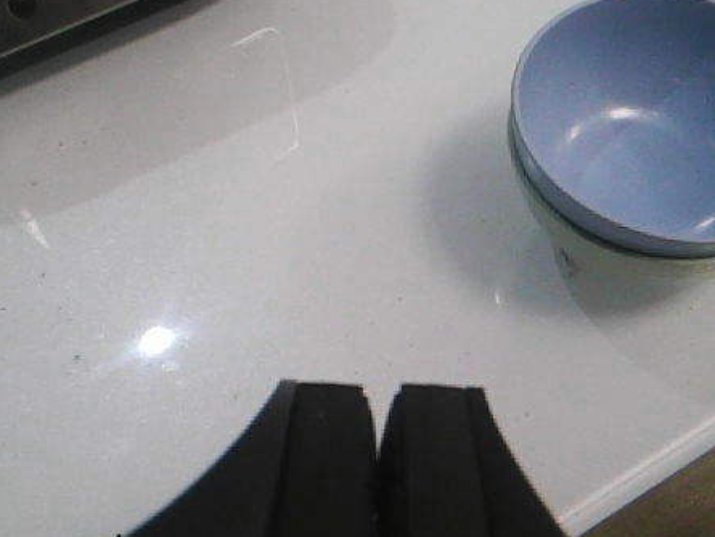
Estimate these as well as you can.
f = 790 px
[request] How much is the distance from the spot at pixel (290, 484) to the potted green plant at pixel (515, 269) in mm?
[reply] Not found
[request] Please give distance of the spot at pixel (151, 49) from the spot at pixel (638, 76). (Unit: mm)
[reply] Around 275 mm
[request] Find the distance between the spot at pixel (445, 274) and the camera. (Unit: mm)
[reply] Around 373 mm
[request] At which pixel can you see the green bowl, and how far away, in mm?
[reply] (622, 259), 308 mm
